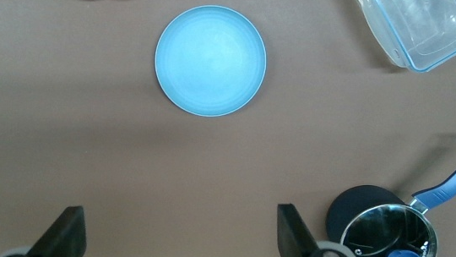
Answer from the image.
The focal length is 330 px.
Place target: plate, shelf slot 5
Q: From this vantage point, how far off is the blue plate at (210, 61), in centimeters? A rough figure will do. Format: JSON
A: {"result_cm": 61}
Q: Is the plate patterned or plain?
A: The plate is plain light blue with a slightly raised rim.
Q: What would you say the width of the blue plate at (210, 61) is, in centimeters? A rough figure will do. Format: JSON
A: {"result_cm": 20}
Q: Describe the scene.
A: A round light blue plate lies on a plain brownish-tan surface, with a clear glass dish partly visible at the top right. A dark pot or pan with a blue handle and a glass lid sits at the lower right. Two dark gripper fingers reach in from the bottom edge.
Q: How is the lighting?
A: Soft, with faint shadows
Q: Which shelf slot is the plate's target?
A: The plate's target is shelf slot 5.
